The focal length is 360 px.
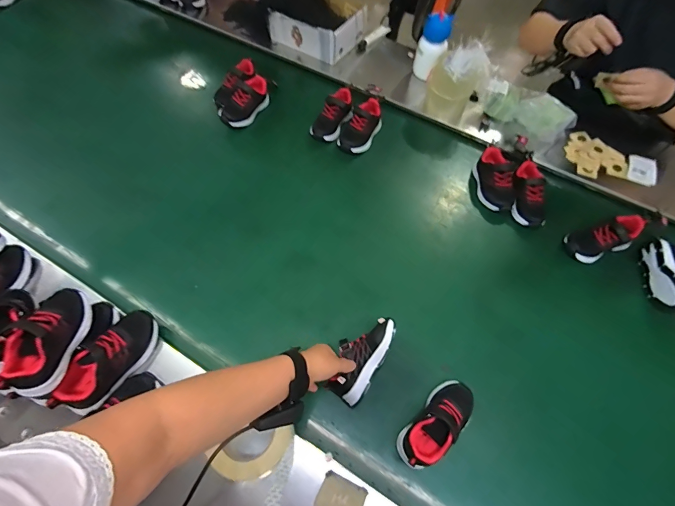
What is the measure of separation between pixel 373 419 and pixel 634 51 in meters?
0.966

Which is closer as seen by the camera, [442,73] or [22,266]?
[22,266]

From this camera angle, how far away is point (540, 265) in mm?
761

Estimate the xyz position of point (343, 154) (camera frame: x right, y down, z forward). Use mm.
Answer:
(15, -241, 875)

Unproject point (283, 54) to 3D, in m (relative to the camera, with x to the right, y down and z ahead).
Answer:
(-0.159, -0.582, 1.046)

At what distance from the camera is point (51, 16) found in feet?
4.160

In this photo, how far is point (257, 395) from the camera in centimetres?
39.6

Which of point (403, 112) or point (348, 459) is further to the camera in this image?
point (403, 112)

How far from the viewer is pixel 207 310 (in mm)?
690

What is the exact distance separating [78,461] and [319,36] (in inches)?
40.47

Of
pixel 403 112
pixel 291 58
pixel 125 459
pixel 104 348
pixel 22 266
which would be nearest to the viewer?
pixel 125 459

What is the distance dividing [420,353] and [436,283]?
15.6cm

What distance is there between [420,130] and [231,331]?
670 mm

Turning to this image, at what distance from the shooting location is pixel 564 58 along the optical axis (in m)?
0.790

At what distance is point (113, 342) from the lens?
566 millimetres

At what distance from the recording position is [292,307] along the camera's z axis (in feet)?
2.236

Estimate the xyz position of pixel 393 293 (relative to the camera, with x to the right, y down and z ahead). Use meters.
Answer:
(0.110, 0.079, 0.695)

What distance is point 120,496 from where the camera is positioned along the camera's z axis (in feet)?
0.828

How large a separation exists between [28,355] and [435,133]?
3.032ft

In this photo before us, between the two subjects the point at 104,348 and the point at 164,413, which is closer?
the point at 164,413

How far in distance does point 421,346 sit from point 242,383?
0.367 m

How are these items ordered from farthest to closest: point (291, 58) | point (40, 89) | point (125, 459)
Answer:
point (40, 89)
point (291, 58)
point (125, 459)

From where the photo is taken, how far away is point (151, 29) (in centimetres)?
110.9
